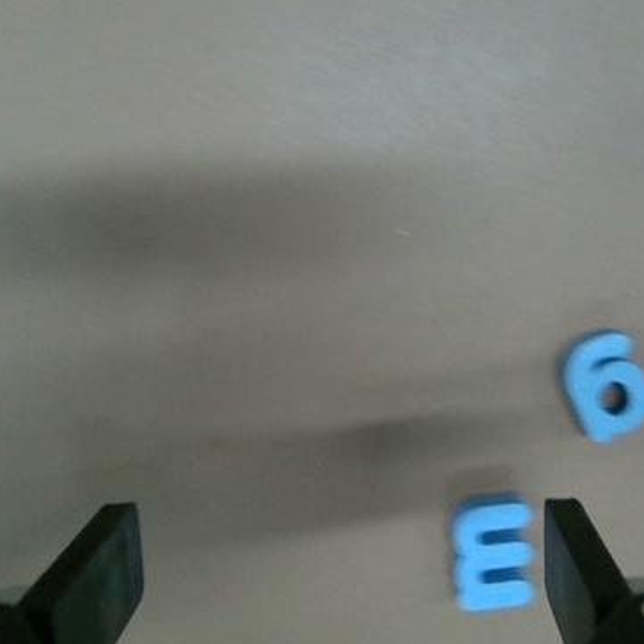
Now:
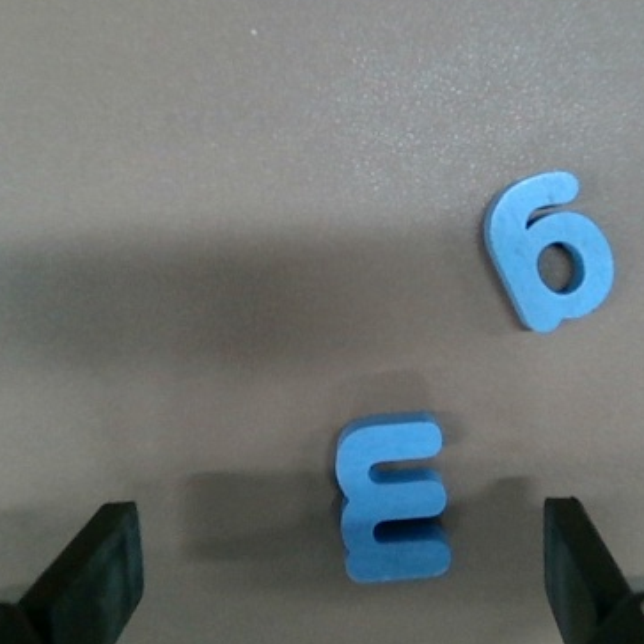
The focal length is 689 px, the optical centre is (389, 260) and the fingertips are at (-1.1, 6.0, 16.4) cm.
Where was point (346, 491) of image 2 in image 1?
[459, 550]
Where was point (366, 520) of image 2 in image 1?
[473, 569]
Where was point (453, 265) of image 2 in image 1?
[537, 389]
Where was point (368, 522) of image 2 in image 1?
[474, 571]
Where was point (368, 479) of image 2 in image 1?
[475, 543]
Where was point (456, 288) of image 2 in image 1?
[540, 407]
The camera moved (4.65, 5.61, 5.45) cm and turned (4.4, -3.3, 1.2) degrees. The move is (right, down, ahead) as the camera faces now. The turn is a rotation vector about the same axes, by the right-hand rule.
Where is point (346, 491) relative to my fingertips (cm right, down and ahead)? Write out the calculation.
Same point in image 1: (459, 550)
Lens distortion: small
Without the rotation = (459, 550) rotated by (-4.4, 3.3, -1.2) degrees = (510, 615)
Parallax in x = 510 - 346 = 164 px
Pixels from centre = 510 - 389 = 121 px
Depth = (focal length * move right - pixels from centre * move ahead) / parallax = (689 * 4.65 - 121 * 5.45) / 164 = (3203.85 - 659.45) / 164 = 2544.4 / 164 = 15.5 cm
Right of the camera = (x - centre x) * depth / focal length = (346 - 389) * 15.5 / 689 = -1.0 cm
Down from the camera = (y - centre y) * depth / focal length = (491 - 260) * 15.5 / 689 = 5.2 cm
From the fingertips = (right, down, depth) - fingertips = (-1.0, 5.2, 15.5) - (-1.1, 6.0, 16.4) = (0.1, -0.8, -0.9) cm
Would the fingertips close on that exact spot? yes
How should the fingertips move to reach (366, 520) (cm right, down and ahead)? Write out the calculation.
Same point in image 1: (473, 569)
Lens distortion: small
Without the rotation = (473, 569) rotated by (-4.4, 3.3, -1.2) degrees = (525, 636)
Parallax in x = 525 - 366 = 159 px
Pixels from centre = 525 - 389 = 136 px
Depth = (focal length * move right - pixels from centre * move ahead) / parallax = (689 * 4.65 - 136 * 5.45) / 159 = (3203.85 - 741.2) / 159 = 2462.65 / 159 = 15.5 cm
Right of the camera = (x - centre x) * depth / focal length = (366 - 389) * 15.5 / 689 = -0.5 cm
Down from the camera = (y - centre y) * depth / focal length = (520 - 260) * 15.5 / 689 = 5.8 cm
From the fingertips = (right, down, depth) - fingertips = (-0.5, 5.8, 15.5) - (-1.1, 6.0, 16.4) = (0.6, -0.2, -0.9) cm
Would the fingertips close on that exact spot? yes
